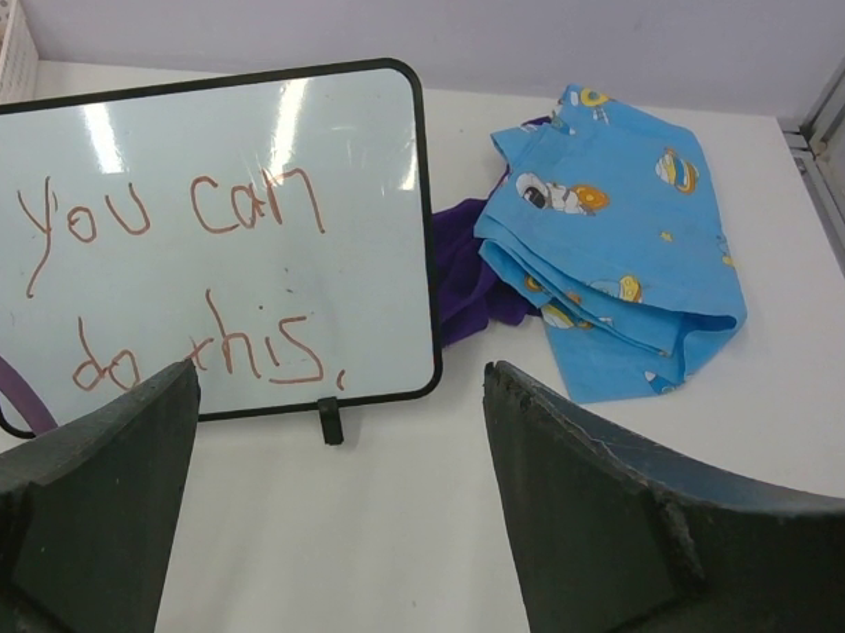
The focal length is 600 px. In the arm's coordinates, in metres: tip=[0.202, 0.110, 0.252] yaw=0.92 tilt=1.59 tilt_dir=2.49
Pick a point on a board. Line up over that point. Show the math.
Board: at (183, 220)
Going straight down, the gripper lands at: (366, 615)
Offset right in the image ≈ -0.103 m
Offset up in the image ≈ 0.188 m
Image right, in the arm's axes = (cos(yaw), sin(yaw)) = (cos(0.92), sin(0.92)) = (0.606, 0.796)
Image up, in the arm's axes = (-sin(yaw), cos(yaw)) = (-0.796, 0.606)
Move = offset right · image right + offset up · image up = -0.103 · (0.606, 0.796) + 0.188 · (-0.796, 0.606) = (-0.212, 0.032) m
Target = tip + move = (0.202, 0.110) + (-0.212, 0.032) = (-0.010, 0.142) m
Distance to move = √((-0.212)² + 0.032²) = 0.214 m
Lined up already (within 0.02 m)? 0.214 ≥ 0.02, so no
